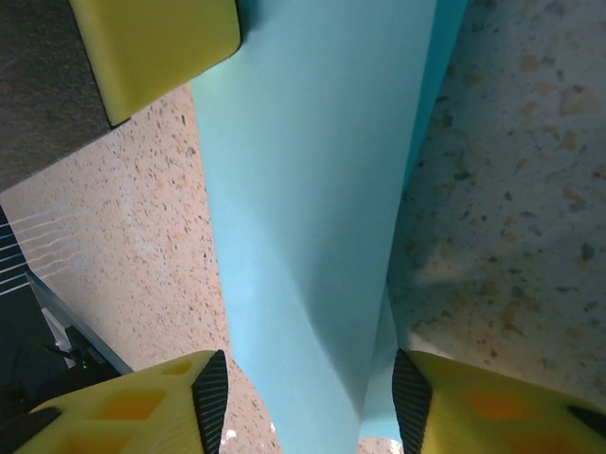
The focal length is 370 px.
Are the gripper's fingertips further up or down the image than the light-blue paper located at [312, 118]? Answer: The gripper's fingertips are further down in the image.
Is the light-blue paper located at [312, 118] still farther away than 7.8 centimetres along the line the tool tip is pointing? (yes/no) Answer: No.
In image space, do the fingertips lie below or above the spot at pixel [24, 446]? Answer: In the picture, the fingertips are above the spot at pixel [24, 446].
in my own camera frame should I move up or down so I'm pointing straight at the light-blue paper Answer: Move the hand up.
